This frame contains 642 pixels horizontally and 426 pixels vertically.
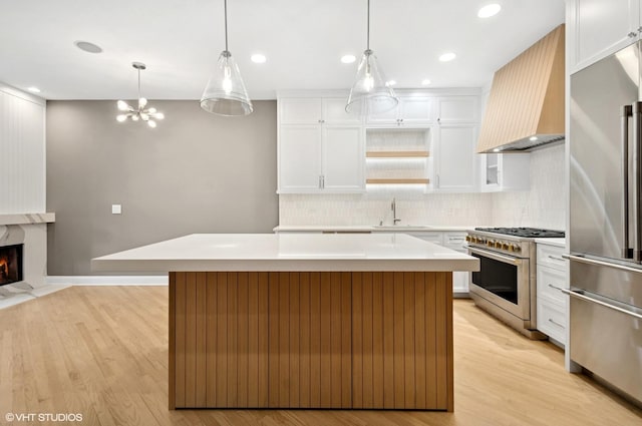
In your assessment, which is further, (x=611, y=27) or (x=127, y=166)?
(x=127, y=166)

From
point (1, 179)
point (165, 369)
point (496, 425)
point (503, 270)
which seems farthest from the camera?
point (1, 179)

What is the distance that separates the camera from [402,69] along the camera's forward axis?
387cm

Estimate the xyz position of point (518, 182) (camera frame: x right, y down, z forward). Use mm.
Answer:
(2323, -355, 3789)

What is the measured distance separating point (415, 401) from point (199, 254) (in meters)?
1.47

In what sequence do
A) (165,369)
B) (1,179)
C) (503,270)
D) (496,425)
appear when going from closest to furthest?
1. (496,425)
2. (165,369)
3. (503,270)
4. (1,179)

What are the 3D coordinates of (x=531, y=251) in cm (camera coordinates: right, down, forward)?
(190, 35, 291)

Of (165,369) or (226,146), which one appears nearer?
(165,369)

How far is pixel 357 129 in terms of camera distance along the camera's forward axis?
14.5ft

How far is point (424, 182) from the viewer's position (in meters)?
4.43

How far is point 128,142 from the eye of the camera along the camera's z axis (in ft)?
16.3

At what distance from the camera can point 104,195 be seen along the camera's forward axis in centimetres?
500

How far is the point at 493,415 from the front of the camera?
6.05 feet

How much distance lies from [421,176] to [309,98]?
1956 millimetres

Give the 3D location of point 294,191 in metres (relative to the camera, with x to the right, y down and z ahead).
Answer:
(-0.37, -0.29, 4.46)

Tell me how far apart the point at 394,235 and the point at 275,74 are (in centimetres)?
259

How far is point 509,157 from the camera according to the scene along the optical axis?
379 centimetres

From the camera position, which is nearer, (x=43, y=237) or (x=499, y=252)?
(x=499, y=252)

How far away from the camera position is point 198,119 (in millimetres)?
4938

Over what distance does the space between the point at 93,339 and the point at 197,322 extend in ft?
5.87

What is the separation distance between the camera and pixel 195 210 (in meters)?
4.98

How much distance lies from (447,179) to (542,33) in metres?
1.87

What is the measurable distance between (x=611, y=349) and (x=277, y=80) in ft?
13.4
